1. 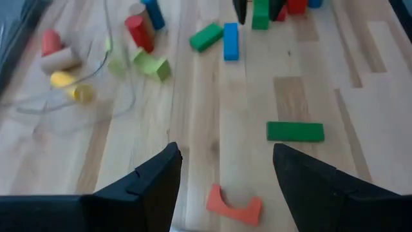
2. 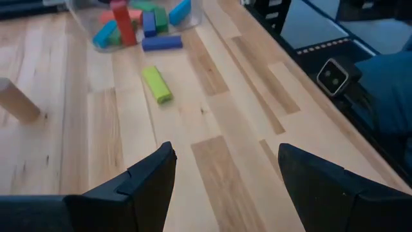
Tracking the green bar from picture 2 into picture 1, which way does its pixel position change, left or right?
right
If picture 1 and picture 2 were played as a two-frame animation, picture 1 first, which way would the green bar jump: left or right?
left
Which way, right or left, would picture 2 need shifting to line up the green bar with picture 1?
right
